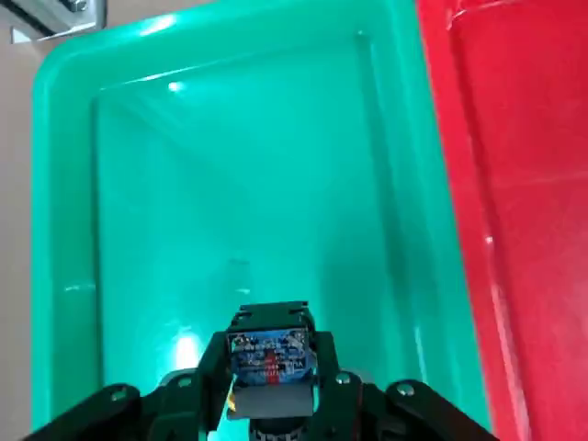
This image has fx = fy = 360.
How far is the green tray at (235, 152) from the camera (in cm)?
22.8
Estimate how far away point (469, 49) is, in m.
0.227
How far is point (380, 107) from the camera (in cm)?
23.1
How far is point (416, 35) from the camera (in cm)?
20.4
